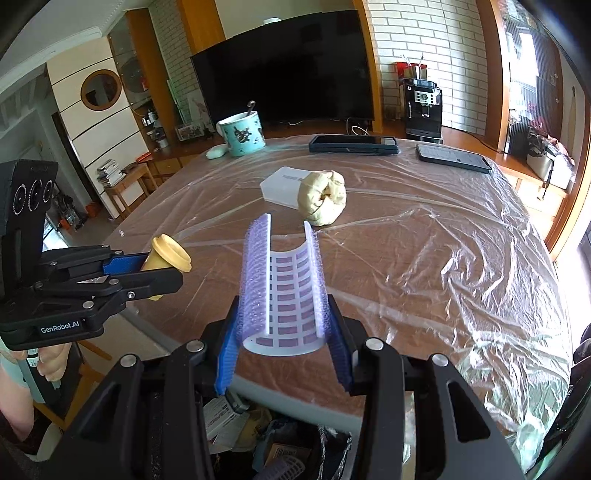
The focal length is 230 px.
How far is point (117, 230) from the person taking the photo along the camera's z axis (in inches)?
14.28

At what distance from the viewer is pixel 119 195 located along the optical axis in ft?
6.07

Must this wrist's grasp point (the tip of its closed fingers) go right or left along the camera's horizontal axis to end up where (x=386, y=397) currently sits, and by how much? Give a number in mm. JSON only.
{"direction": "right", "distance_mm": 29}

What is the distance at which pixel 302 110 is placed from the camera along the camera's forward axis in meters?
1.30

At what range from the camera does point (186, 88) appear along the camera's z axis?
1757 millimetres

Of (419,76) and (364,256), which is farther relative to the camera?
(419,76)

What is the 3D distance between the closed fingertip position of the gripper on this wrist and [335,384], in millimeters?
64

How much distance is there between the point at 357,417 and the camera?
3.81 inches

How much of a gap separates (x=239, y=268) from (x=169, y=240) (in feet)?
0.29

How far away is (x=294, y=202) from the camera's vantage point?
0.27 metres

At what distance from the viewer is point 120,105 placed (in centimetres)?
175.5

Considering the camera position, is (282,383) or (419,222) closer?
(282,383)

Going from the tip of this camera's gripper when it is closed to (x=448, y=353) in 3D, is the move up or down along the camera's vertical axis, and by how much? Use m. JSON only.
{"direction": "down", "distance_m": 0.039}

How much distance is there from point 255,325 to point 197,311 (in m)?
0.13

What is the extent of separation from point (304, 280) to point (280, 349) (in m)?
0.03

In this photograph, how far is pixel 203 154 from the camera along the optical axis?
54.2 centimetres

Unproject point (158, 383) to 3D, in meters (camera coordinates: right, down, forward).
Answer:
(-0.045, 0.048, 0.062)

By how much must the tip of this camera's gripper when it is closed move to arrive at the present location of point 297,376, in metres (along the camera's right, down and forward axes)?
(0.008, 0.052, 0.011)

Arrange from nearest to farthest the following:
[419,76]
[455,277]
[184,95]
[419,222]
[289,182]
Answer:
[455,277]
[419,222]
[289,182]
[419,76]
[184,95]

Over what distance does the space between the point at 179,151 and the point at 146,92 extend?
0.98 m

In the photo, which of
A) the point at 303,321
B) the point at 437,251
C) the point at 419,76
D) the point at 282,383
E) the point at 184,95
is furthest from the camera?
the point at 184,95

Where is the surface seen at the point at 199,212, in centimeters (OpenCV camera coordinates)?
(-12.6, -5.5, 32.0)

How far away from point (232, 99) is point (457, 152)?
1.56 metres

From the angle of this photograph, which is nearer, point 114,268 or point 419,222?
point 114,268

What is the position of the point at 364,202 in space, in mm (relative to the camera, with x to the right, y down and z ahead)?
(96, -55, 256)

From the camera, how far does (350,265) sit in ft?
0.65
